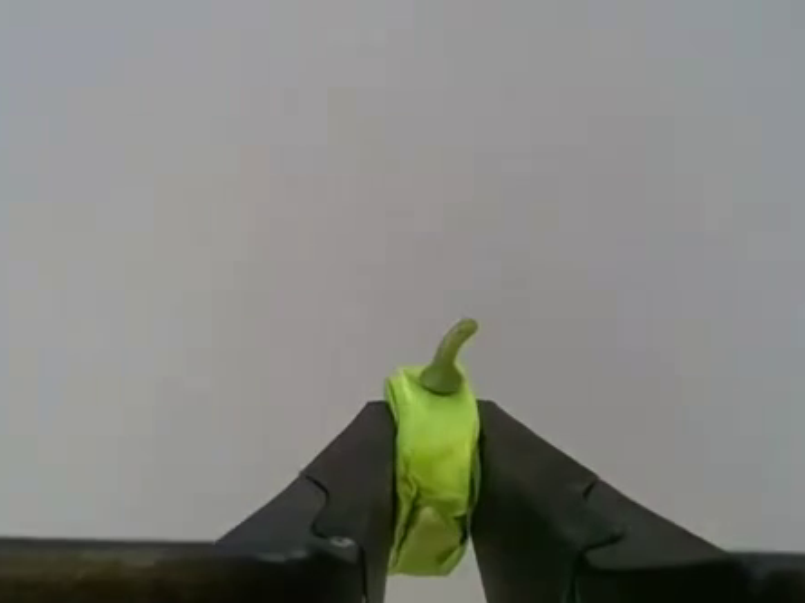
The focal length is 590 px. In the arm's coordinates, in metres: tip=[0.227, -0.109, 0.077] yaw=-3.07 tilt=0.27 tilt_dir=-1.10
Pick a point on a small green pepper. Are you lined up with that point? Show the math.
Small green pepper: pixel (433, 460)
Where the gripper would land: (416, 433)
Error right in the picture ≈ 0.002 m
Error up in the picture ≈ 0.002 m
Picture right, in the arm's axes = (cos(yaw), sin(yaw)) = (cos(-3.07), sin(-3.07)) = (-0.997, -0.072)
Picture up, in the arm's axes = (-sin(yaw), cos(yaw)) = (0.072, -0.997)
Move = error right × picture right + error up × picture up = 0.002 × (-0.997, -0.072) + 0.002 × (0.072, -0.997) = (-0.002, -0.002) m
New position = tip + move = (0.227, -0.109) + (-0.002, -0.002) = (0.225, -0.111) m
Length of the move = √((-0.002)² + (-0.002)²) = 0.003 m
Lined up (within 0.02 m)? 0.003 < 0.02, so yes
